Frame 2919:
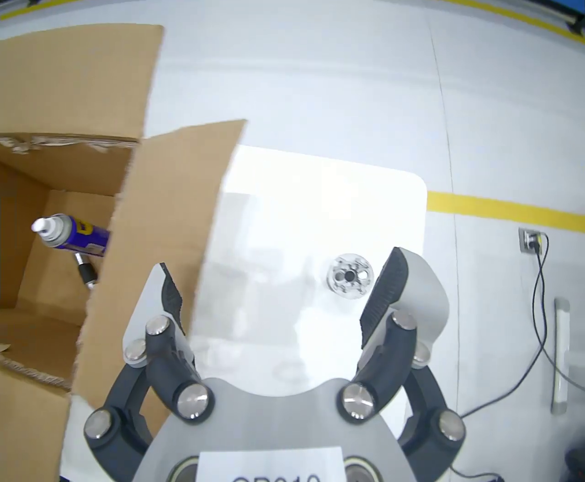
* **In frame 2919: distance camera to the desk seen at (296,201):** 36 cm
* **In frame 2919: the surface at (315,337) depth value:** 32 cm
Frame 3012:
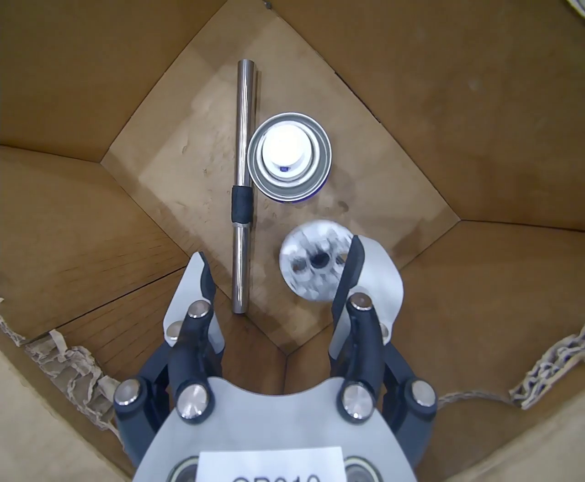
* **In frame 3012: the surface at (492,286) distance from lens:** 12 cm
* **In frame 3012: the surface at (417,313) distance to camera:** 16 cm
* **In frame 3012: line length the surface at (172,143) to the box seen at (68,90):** 8 cm
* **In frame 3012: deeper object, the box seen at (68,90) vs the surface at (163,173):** The surface at (163,173)
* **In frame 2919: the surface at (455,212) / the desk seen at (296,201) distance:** 94 cm
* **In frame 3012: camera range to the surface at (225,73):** 20 cm
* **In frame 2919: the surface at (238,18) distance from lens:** 127 cm
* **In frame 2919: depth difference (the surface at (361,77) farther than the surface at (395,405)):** 85 cm
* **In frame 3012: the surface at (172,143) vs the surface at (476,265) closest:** The surface at (476,265)
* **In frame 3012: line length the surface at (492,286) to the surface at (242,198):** 19 cm
